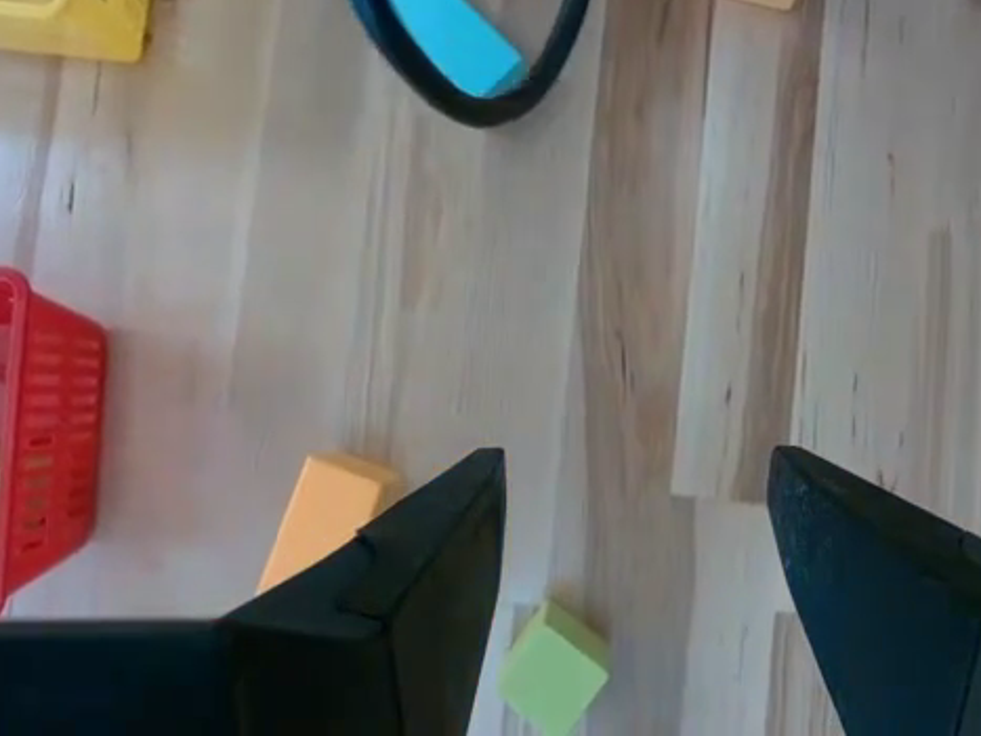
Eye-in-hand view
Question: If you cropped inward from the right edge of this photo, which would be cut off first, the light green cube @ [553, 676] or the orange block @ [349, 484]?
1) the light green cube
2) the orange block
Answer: 1) the light green cube

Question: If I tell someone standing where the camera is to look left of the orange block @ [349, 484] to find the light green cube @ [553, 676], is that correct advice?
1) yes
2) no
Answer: 2) no

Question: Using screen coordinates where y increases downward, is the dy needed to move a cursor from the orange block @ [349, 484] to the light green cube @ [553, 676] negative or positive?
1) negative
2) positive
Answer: 2) positive

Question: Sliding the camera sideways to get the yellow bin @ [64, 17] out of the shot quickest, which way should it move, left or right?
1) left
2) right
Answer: 2) right

